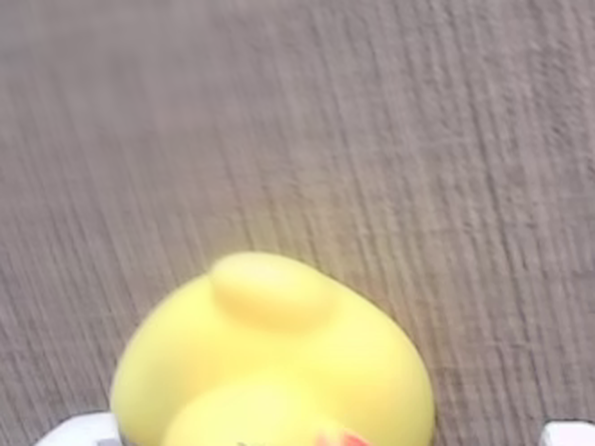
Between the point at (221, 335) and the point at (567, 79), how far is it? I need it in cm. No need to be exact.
Approximately 5 cm.
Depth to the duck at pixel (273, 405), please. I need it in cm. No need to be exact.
Approximately 10 cm.
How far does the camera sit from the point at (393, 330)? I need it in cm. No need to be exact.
Approximately 11 cm.
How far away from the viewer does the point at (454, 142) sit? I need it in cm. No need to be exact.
Approximately 10 cm.
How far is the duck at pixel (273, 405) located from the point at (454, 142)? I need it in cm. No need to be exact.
Approximately 3 cm.
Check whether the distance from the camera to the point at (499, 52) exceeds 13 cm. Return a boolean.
False
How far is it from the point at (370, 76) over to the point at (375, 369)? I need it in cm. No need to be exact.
Approximately 3 cm.
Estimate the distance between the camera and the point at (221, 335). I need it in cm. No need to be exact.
Approximately 11 cm.
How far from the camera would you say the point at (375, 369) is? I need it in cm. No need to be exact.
Approximately 11 cm.
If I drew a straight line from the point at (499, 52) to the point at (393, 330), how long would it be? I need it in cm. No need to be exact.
Approximately 3 cm.
